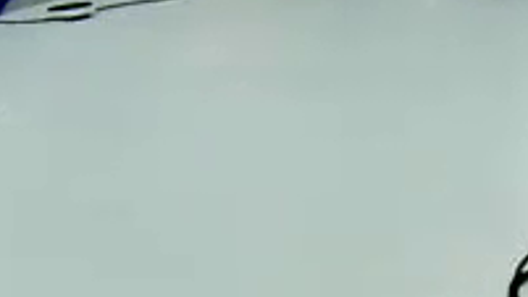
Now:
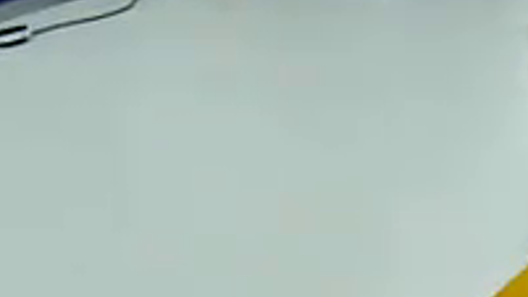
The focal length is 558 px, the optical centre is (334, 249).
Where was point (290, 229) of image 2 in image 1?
[350, 192]
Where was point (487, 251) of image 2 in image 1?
[518, 222]
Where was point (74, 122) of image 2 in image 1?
[149, 91]
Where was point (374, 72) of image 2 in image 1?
[424, 69]
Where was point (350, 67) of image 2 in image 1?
[403, 63]
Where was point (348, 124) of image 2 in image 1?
[400, 112]
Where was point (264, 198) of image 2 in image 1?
[327, 166]
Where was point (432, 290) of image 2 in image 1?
[469, 247]
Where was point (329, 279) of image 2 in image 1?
[384, 232]
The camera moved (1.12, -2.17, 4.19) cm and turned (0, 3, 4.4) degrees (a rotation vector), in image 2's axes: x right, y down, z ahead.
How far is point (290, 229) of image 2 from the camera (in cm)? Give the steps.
Same point in image 1: (350, 192)
Lens distortion: small
Corrected for the turn = (350, 192) rotated by (0, -3, -4.4) degrees = (316, 192)
Disparity in y = 192 - 229 = -37 px
Pixels from centre = 192 - 249 = -57 px
Depth = (focal length * move down - pixels from centre * move ahead) / disparity = (558 * (-2.17) - (-57) * 4.19) / (-37) = (-1210.86 - (-238.83)) / (-37) = -972.03 / (-37) = 26.3 cm
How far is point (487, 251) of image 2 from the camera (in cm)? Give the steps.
Same point in image 1: (518, 222)
Lens distortion: too large to triangulate
Depth ~ 24.8 cm
